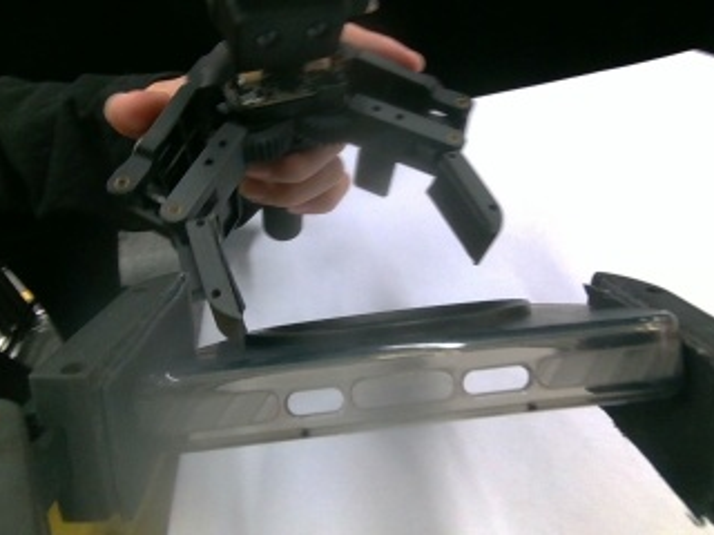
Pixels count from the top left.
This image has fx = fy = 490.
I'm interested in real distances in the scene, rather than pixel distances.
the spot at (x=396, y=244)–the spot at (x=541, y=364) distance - 27 cm
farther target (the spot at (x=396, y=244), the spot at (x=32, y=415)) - the spot at (x=396, y=244)
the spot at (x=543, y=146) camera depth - 41 cm
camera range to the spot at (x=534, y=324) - 8 cm
